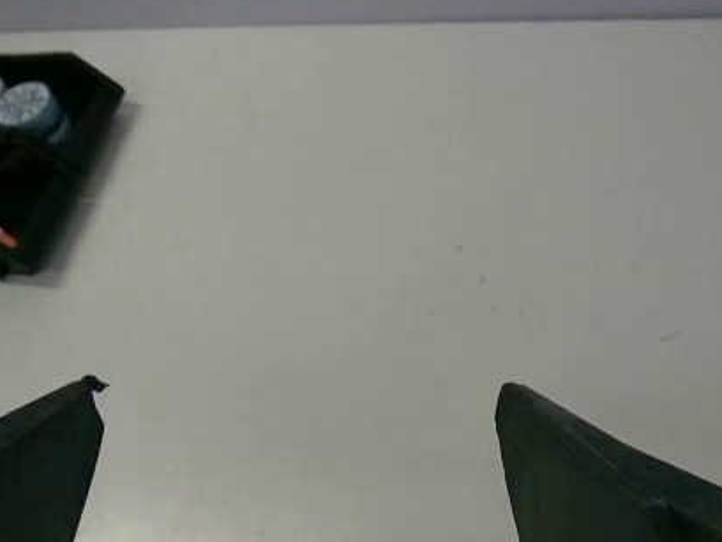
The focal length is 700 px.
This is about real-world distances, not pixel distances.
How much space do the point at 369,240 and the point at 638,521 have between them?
21.33 inches

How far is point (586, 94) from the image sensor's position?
0.680 metres

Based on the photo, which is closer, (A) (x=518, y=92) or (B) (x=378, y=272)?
(B) (x=378, y=272)

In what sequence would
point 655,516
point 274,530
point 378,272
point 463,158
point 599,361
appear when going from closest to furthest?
point 655,516 → point 274,530 → point 599,361 → point 378,272 → point 463,158

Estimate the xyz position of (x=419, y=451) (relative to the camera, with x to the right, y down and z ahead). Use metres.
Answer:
(0.043, 0.133, 0.508)

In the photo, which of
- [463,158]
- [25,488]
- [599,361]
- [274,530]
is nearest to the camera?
[25,488]

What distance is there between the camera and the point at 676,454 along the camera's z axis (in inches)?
18.93

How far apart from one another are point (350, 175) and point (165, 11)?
355 mm

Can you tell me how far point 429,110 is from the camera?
2.294 ft

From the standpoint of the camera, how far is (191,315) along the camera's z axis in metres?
0.605

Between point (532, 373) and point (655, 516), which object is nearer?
point (655, 516)

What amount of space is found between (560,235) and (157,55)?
1.691ft

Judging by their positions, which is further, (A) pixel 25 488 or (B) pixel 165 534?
(B) pixel 165 534

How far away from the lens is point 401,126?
0.694 meters

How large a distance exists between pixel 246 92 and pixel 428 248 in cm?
29.3

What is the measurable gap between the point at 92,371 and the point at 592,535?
560 millimetres

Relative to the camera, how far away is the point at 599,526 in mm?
94

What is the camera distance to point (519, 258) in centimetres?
58.8

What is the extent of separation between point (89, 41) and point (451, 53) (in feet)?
1.475

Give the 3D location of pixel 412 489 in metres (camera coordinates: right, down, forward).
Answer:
(0.037, 0.157, 0.492)

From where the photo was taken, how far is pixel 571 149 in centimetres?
64.6

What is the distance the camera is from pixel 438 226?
0.619 metres

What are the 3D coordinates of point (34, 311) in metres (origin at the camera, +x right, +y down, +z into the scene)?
(-0.307, 0.038, 0.631)
